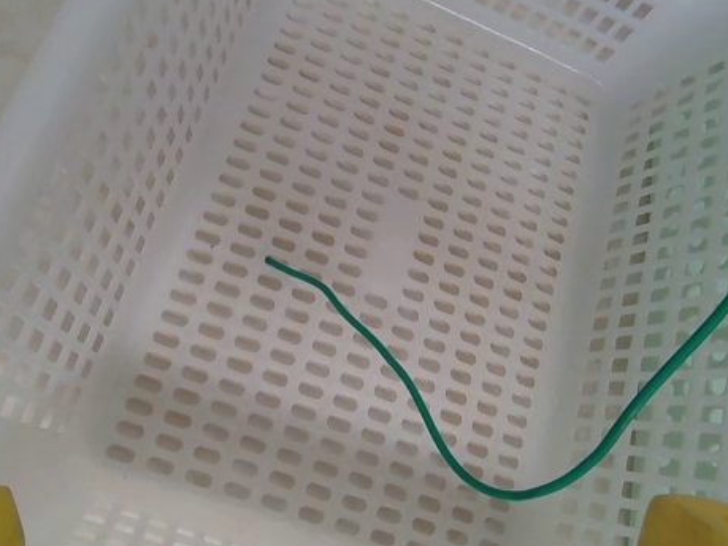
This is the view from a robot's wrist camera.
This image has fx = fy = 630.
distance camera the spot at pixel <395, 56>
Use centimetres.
32.2 centimeters
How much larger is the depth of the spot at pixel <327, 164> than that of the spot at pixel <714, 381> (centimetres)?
5.8 centimeters
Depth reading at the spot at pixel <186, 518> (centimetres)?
23.6 centimeters
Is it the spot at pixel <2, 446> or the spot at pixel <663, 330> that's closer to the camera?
The spot at pixel <2, 446>
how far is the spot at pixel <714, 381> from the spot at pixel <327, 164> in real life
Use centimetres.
18.2 centimeters
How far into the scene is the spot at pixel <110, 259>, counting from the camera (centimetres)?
22.1 centimeters
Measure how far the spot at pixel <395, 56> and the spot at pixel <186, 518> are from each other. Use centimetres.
23.8 centimeters
